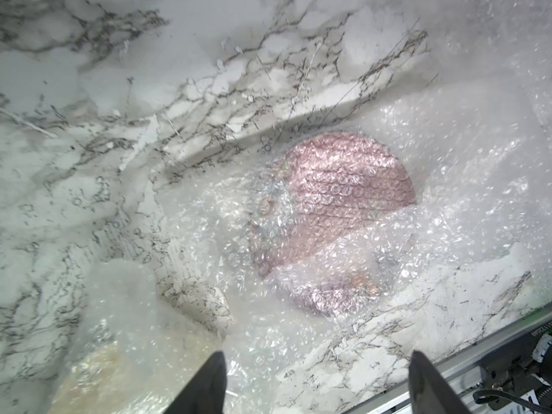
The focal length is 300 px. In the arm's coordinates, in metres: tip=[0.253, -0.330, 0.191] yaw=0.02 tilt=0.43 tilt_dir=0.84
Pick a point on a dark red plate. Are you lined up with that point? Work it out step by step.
Dark red plate: pixel (336, 212)
Where the gripper would land: (250, 226)
Gap right in the picture ≈ 0.080 m
Gap up in the picture ≈ 0.006 m
Picture right, in the arm's axes = (cos(yaw), sin(yaw)) = (cos(0.02), sin(0.02)) = (1.000, 0.020)
Picture up, in the arm's axes = (-sin(yaw), cos(yaw)) = (-0.020, 1.000)
Move = gap right × picture right + gap up × picture up = 0.080 × (1.000, 0.020) + 0.006 × (-0.020, 1.000) = (0.080, 0.008) m
New position = tip + move = (0.253, -0.330) + (0.080, 0.008) = (0.333, -0.322) m
Distance to move = √(0.080² + 0.008²) = 0.080 m
Lined up (within 0.02 m)? 0.080 ≥ 0.02, so no
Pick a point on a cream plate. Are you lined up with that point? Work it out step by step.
Cream plate: pixel (93, 387)
Where the gripper would land: (250, 226)
Gap right in the picture ≈ -0.124 m
Gap up in the picture ≈ -0.102 m
Picture right, in the arm's axes = (cos(yaw), sin(yaw)) = (cos(0.02), sin(0.02)) = (1.000, 0.020)
Picture up, in the arm's axes = (-sin(yaw), cos(yaw)) = (-0.020, 1.000)
Move = gap right × picture right + gap up × picture up = -0.124 × (1.000, 0.020) + (-0.102) × (-0.020, 1.000) = (-0.122, -0.104) m
New position = tip + move = (0.253, -0.330) + (-0.122, -0.104) = (0.131, -0.434) m
Distance to move = √((-0.122)² + (-0.104)²) = 0.160 m
Lined up (within 0.02 m)? 0.160 ≥ 0.02, so no
